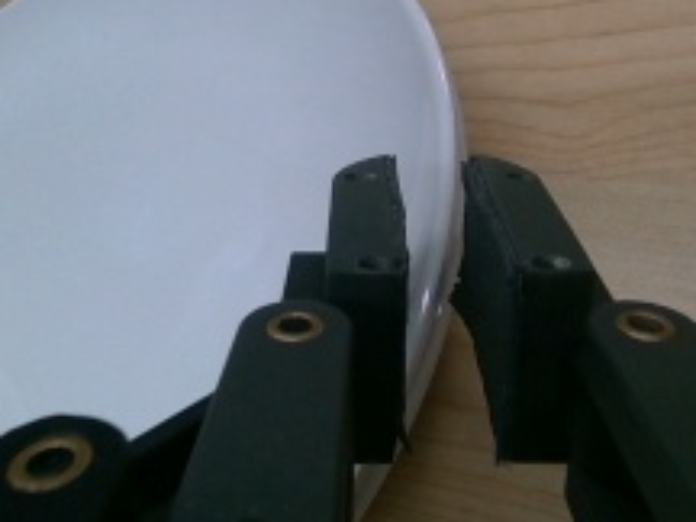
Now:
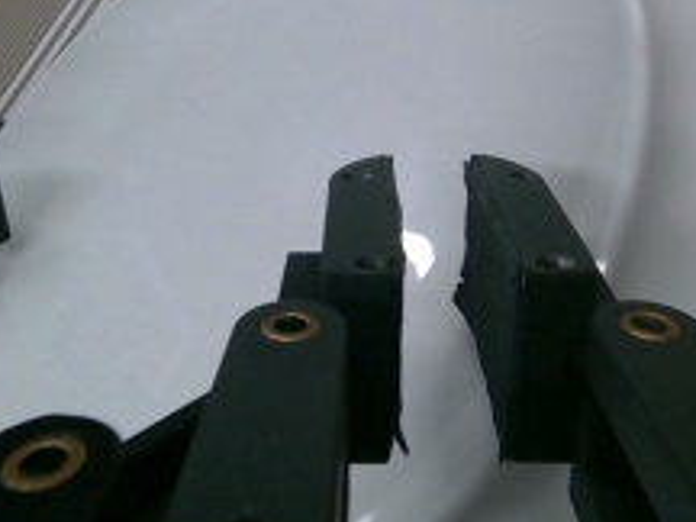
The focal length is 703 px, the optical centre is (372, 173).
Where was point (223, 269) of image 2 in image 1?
out of view
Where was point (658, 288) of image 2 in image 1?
hidden
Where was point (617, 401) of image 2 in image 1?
on the gripper
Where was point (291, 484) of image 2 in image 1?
on the gripper
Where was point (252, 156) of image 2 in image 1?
[5, 210]
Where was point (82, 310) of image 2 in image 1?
out of view
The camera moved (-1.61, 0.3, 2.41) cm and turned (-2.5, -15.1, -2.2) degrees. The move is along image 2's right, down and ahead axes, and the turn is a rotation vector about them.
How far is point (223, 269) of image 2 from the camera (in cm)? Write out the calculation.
Match in image 1: out of view, so can't triangulate
Depth by eye ≈ 18.1 cm
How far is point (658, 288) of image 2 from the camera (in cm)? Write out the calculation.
Match in image 1: hidden, so can't triangulate
Depth by eye ≈ 9.1 cm
